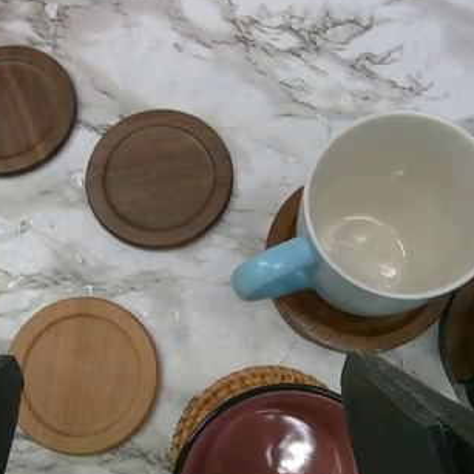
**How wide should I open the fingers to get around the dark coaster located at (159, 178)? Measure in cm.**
Something like 8.8 cm.

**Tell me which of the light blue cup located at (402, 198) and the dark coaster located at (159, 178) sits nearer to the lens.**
The light blue cup sits closer.

